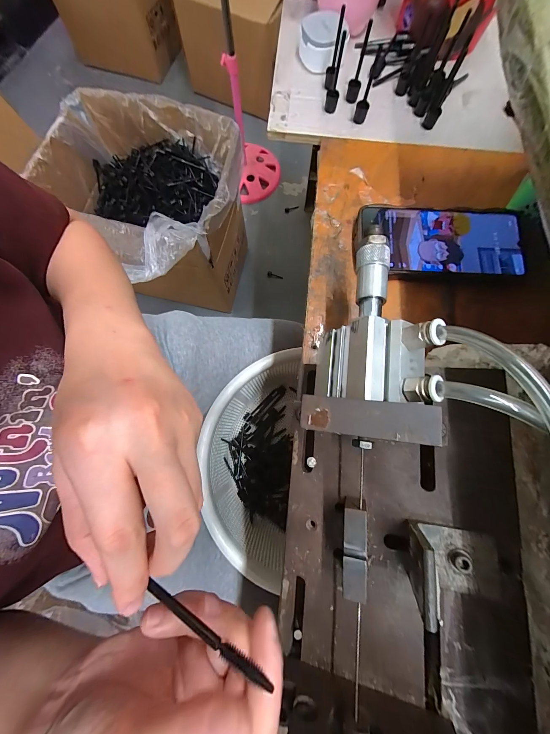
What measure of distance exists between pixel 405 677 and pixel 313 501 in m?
0.111

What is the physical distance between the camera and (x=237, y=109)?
92.9 centimetres

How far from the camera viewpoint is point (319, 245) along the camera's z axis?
273 mm

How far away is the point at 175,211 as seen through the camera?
0.706 meters

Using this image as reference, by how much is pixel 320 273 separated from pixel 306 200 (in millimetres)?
1036

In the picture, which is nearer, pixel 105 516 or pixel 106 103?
pixel 105 516

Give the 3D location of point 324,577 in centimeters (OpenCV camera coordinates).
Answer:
(3.5, 15.1, 18.6)

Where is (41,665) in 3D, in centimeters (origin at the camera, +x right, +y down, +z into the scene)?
(-14.0, 17.8, 15.6)

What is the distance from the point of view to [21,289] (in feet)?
0.540

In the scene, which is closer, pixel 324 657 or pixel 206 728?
pixel 206 728

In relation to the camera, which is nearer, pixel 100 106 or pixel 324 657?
pixel 324 657

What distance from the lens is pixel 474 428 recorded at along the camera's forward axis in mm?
185

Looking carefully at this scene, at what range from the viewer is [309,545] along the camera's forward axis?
19.3 centimetres

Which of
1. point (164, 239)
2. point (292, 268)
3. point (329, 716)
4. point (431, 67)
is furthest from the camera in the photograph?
point (292, 268)

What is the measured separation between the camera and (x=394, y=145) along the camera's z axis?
296 mm

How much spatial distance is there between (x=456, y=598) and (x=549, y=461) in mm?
110

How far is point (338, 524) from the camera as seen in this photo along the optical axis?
19.2 cm

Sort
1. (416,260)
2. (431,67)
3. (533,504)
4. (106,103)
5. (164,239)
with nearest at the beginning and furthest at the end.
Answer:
(533,504), (416,260), (431,67), (164,239), (106,103)

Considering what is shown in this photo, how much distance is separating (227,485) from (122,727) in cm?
35.8

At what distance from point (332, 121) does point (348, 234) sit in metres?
0.158

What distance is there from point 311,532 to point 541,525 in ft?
0.492

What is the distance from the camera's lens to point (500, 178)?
28.7cm

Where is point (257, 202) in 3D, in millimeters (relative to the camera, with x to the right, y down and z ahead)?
(-77, -707, 1118)
